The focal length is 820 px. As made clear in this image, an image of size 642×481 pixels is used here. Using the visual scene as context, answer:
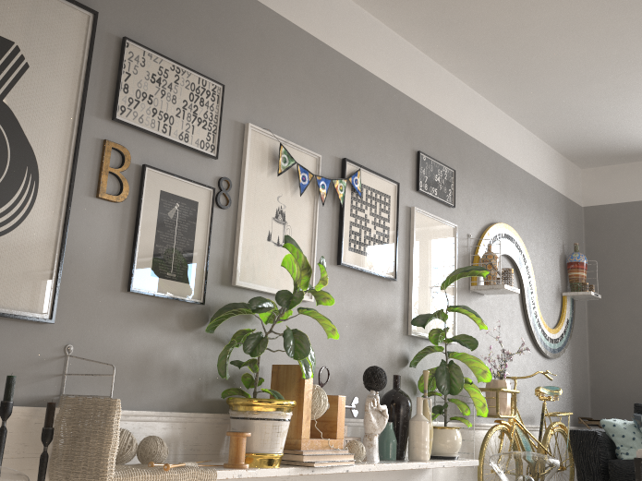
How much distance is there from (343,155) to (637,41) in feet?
6.96

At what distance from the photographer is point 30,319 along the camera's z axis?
292cm

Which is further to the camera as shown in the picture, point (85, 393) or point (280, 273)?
point (280, 273)

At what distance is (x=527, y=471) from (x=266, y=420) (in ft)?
7.28

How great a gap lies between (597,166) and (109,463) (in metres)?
6.08

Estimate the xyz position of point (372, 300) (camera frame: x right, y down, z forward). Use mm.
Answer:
(298, 342, 4716)

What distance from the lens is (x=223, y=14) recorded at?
3.88 meters

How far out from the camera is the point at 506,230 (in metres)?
6.20

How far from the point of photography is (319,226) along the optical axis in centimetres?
436

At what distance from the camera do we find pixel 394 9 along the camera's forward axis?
488 centimetres

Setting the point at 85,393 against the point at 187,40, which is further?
the point at 187,40

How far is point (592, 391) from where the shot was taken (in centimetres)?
738

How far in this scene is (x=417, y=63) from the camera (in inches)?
212

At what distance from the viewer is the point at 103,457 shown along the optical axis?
2.80 metres

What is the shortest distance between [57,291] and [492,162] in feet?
13.1

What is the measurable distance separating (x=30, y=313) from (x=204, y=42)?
152cm

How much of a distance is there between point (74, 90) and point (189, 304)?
1.03 meters

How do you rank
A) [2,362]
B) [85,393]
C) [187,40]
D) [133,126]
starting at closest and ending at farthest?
[2,362], [85,393], [133,126], [187,40]

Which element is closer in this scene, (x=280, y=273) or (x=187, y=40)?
(x=187, y=40)

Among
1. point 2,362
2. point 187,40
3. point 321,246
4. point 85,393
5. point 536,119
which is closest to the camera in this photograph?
point 2,362

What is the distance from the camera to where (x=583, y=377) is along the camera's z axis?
7327 mm

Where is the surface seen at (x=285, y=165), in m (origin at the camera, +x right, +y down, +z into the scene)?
(-0.17, -0.38, 4.08)

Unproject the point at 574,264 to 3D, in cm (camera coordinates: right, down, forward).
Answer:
(221, 21, 711)
